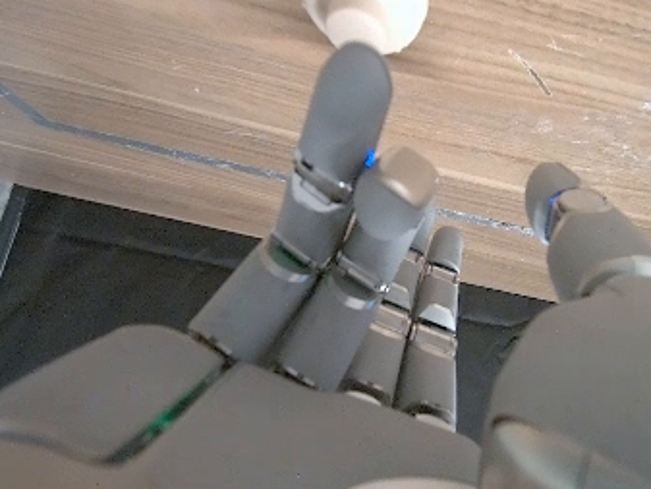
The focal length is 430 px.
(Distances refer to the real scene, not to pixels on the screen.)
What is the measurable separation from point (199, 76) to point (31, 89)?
16.4cm

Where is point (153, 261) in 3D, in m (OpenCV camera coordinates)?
(-0.236, 0.027, 0.665)

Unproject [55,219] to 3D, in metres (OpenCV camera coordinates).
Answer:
(-0.375, -0.028, 0.701)

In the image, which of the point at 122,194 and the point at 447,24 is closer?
the point at 447,24

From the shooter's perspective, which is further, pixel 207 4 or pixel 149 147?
pixel 149 147

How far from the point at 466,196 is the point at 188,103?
0.215 m

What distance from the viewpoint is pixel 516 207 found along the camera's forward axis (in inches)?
13.40

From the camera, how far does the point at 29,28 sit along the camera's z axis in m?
0.297

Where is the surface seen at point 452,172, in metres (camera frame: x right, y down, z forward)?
(0.096, -0.049, 0.317)

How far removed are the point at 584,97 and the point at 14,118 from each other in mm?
465

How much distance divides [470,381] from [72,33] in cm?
55.2

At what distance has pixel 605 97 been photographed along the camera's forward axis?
20.1 cm

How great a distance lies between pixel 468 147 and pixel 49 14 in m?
0.246

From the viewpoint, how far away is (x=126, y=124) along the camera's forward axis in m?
0.394

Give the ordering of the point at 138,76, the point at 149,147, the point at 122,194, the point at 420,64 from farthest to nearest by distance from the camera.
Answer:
the point at 122,194
the point at 149,147
the point at 138,76
the point at 420,64

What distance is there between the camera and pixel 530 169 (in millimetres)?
281

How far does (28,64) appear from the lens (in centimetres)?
34.0

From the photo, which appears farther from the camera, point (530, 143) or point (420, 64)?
point (530, 143)

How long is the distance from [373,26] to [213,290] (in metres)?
0.522

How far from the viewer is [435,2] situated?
0.606ft

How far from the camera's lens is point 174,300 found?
2.128 feet

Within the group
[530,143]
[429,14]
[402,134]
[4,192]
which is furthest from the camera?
[4,192]

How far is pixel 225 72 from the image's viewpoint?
28.0 centimetres
